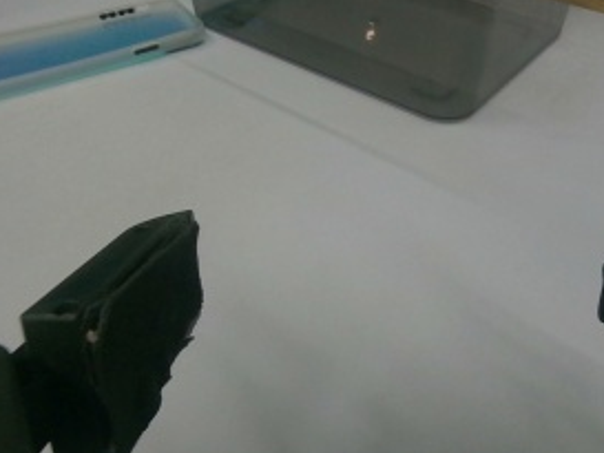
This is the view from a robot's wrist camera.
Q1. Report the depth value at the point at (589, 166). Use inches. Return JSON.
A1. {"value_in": 8.7}

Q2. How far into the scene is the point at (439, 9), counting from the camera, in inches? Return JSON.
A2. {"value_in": 8.3}

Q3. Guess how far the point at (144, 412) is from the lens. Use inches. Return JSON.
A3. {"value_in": 3.0}

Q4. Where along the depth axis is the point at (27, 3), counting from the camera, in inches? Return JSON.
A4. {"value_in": 15.7}

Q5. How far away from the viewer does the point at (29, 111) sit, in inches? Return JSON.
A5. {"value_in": 11.2}

